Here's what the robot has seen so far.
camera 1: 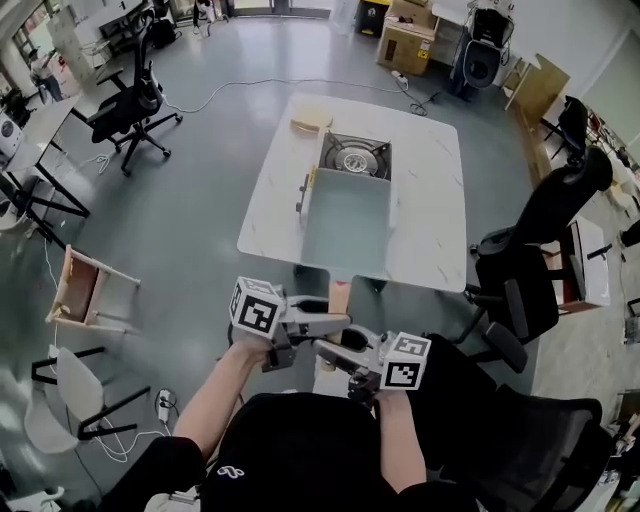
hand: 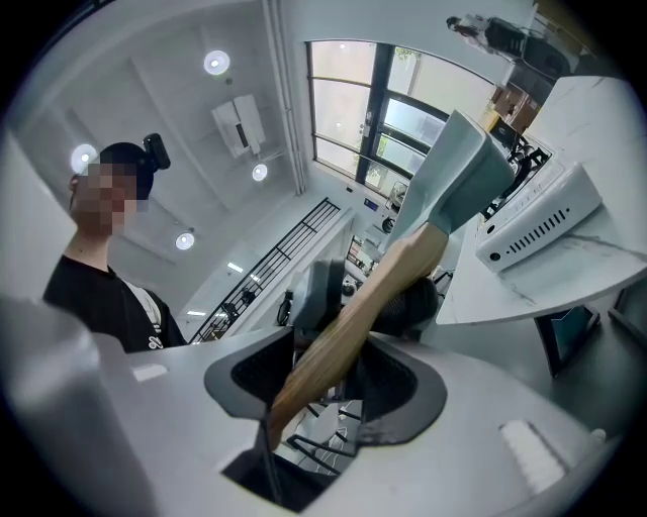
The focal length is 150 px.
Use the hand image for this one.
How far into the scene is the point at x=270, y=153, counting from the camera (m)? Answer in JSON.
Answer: {"value_m": 4.26}
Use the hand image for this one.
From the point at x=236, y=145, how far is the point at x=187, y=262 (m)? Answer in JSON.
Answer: {"value_m": 4.74}
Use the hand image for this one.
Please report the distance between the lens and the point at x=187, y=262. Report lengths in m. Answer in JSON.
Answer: {"value_m": 4.79}
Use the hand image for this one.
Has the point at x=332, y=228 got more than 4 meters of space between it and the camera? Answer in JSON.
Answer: {"value": true}
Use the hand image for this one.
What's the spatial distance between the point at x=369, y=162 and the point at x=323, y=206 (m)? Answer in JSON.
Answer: {"value_m": 2.40}
